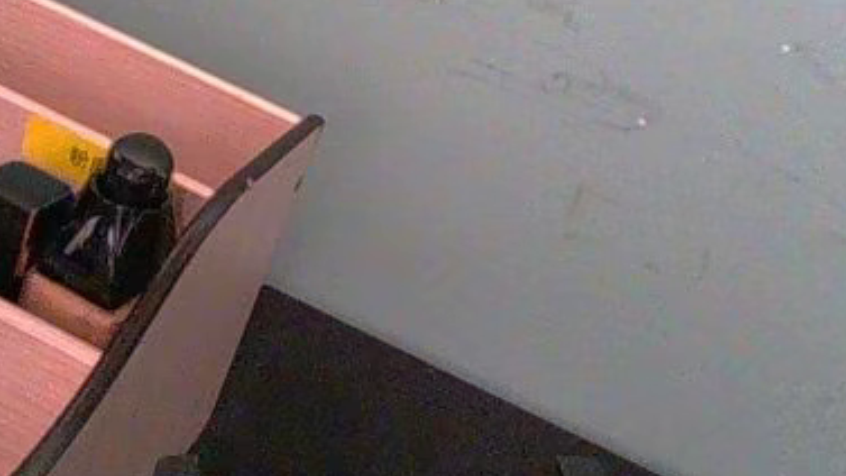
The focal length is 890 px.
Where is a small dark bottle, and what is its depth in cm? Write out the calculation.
Position in the image: (115, 241)
Edge pixels: (81, 292), (168, 151)
Apparent size = √((168 − 81)² + (292 − 151)²) = 166 px
Real size ≈ 4.1 cm
Depth = focal length × real size / apparent size = 890 × 4.1 / 166 = 22.0 cm
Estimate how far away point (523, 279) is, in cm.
42.5
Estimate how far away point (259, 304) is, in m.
0.440
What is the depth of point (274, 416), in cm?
37.1
